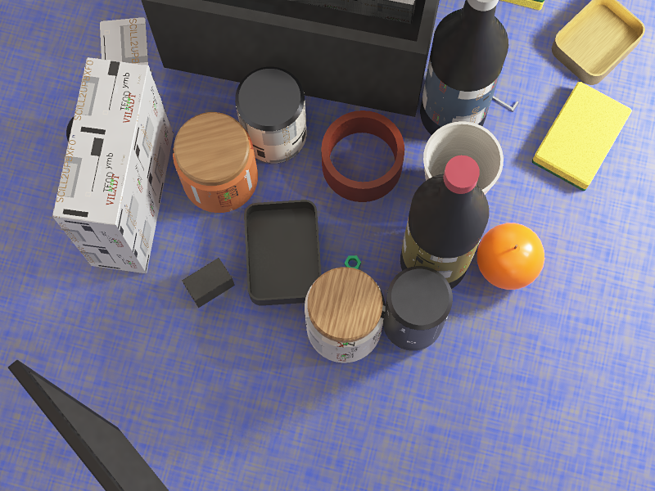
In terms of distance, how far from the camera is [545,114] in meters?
1.361

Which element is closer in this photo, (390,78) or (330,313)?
(330,313)

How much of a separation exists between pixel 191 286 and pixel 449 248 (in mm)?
305

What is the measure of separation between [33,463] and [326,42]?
0.543 m

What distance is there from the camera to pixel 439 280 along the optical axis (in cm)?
118.3

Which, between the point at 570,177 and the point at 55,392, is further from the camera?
the point at 570,177

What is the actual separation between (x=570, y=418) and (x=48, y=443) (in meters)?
0.561

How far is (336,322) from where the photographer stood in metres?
1.177

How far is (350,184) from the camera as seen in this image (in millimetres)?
1289

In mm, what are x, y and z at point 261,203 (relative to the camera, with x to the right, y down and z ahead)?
(-73, -47, 1307)

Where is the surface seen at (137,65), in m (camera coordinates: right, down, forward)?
(-0.189, -0.180, 1.174)

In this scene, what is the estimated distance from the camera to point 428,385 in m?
1.278

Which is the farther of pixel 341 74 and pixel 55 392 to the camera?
pixel 341 74

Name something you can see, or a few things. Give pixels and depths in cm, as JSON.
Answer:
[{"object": "box", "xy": [115, 166], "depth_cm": 114.5}, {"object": "can", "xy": [417, 308], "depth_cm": 117.6}]

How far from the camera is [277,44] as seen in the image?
4.103 feet

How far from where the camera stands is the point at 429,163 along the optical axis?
1.273 metres

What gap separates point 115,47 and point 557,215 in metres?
0.551

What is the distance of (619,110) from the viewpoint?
1.336 m
